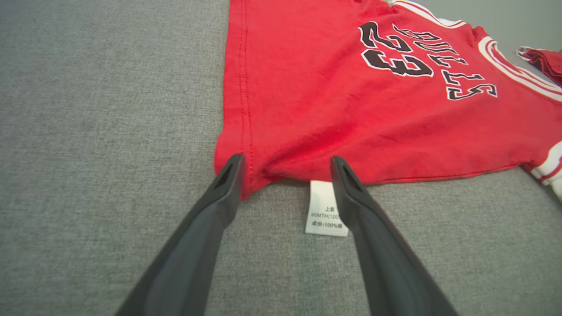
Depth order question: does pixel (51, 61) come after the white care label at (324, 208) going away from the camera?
Yes

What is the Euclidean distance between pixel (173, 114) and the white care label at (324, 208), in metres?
Just about 0.112 m.

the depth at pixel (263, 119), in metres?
0.144 m from the camera.

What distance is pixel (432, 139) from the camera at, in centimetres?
About 16.3 cm from the camera.

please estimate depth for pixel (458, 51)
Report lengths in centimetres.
Its depth is about 27.2 cm.

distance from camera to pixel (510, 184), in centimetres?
I'd estimate 16.6 cm.

